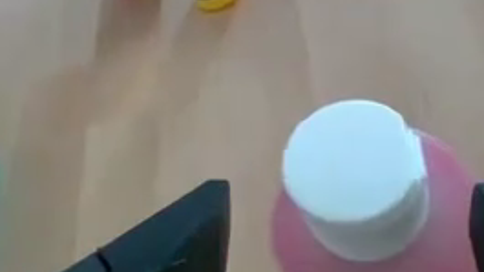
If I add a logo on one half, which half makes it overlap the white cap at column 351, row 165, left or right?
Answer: right
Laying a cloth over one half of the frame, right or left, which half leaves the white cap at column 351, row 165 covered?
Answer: right
